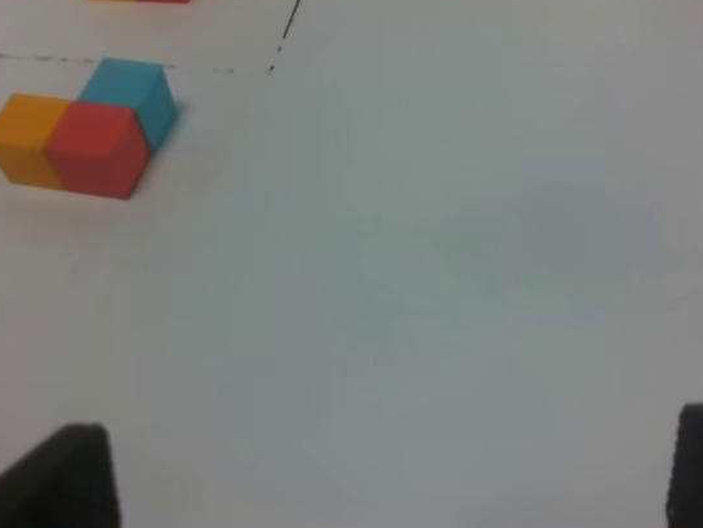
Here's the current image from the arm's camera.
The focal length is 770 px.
which farther the spot at pixel (54,220) vs the spot at pixel (355,52):
the spot at pixel (355,52)
the spot at pixel (280,140) camera range:
487 millimeters
the spot at pixel (467,78) camera range:
508 millimeters
the spot at pixel (334,324) distance to camera:
402 millimeters
camera-to-spot at pixel (374,349) distance:
391 millimeters
the spot at pixel (334,324) ↔ the spot at pixel (355,52) distance:
220 millimeters
the spot at pixel (266,489) range from camera:
352 millimeters
